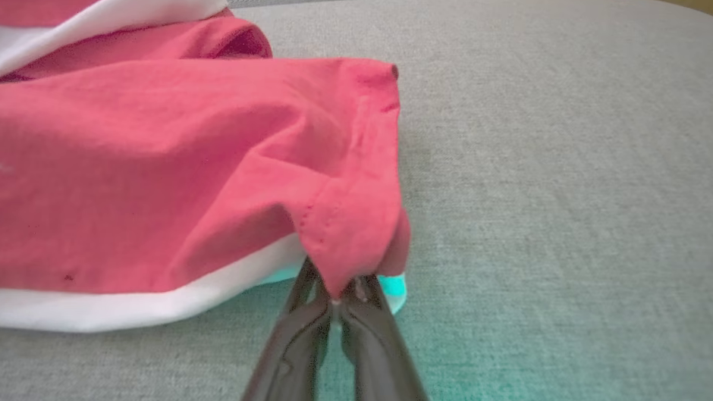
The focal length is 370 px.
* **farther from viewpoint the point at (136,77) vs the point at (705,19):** point at (705,19)
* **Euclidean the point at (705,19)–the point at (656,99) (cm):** 19
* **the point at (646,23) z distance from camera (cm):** 28
